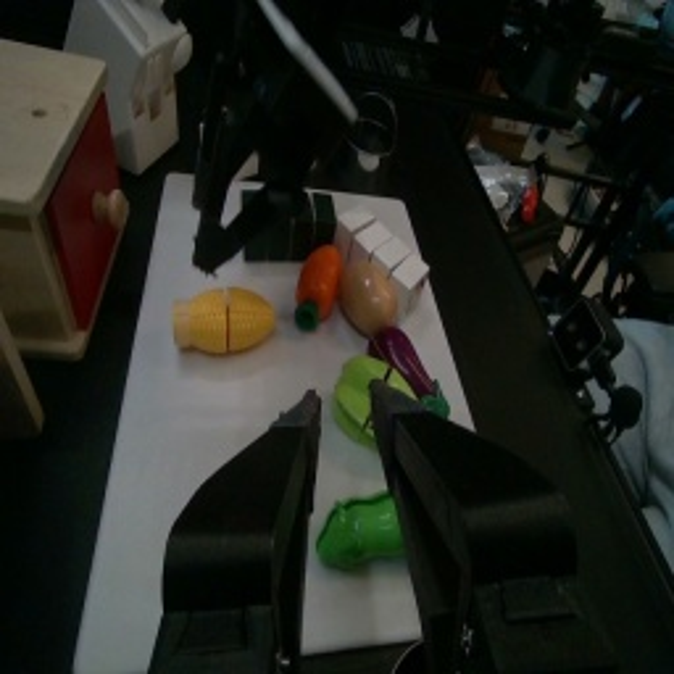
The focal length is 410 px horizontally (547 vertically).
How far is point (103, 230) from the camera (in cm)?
32.3
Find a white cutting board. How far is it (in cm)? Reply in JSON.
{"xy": [182, 412], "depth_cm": 28.7}
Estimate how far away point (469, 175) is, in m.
0.539
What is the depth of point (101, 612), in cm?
21.8
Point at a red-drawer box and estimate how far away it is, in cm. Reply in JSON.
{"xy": [64, 209], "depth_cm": 25.7}
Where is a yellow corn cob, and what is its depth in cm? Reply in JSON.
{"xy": [230, 319], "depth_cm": 29.8}
